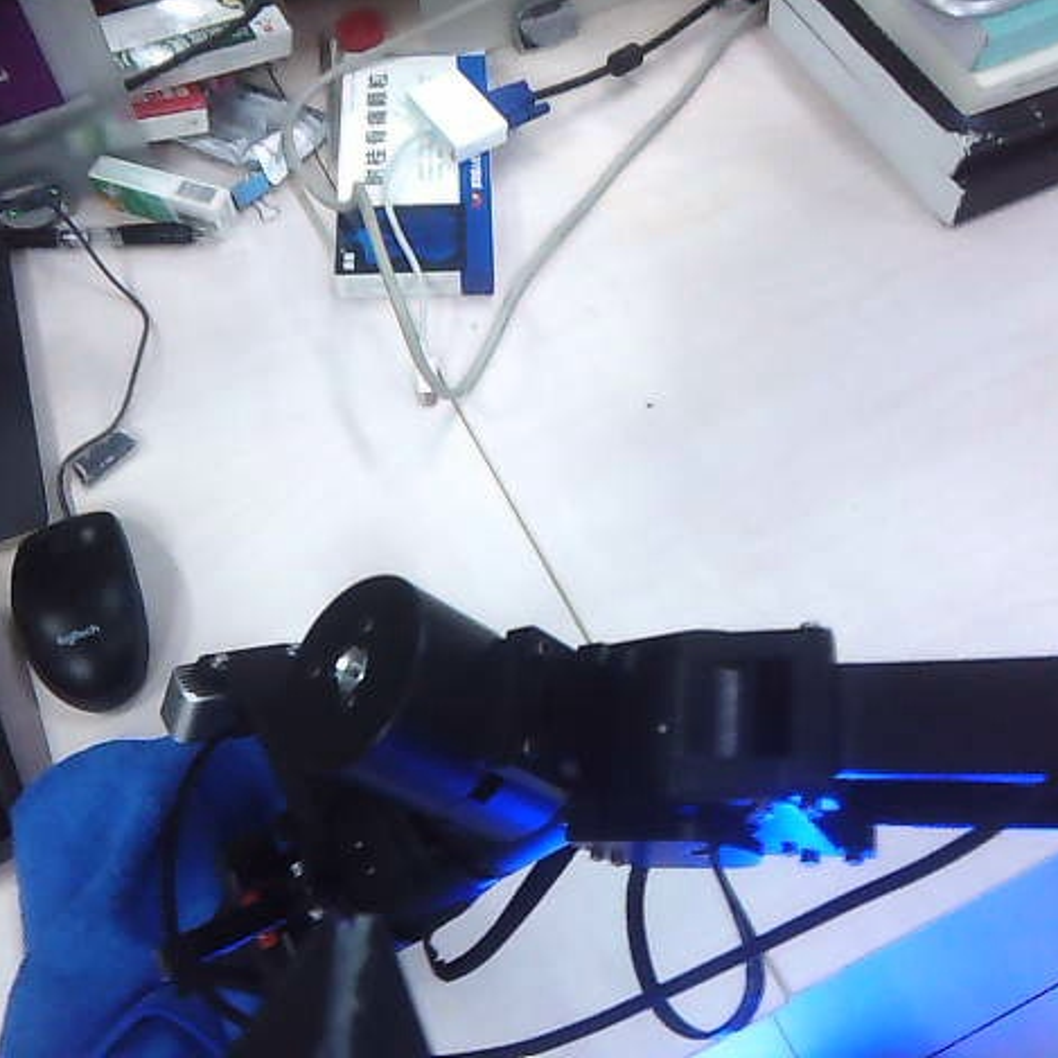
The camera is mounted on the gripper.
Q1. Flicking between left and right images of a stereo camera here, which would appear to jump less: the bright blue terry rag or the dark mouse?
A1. the dark mouse

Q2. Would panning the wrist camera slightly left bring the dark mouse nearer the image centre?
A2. yes

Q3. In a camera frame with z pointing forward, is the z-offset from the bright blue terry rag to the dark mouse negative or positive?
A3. positive

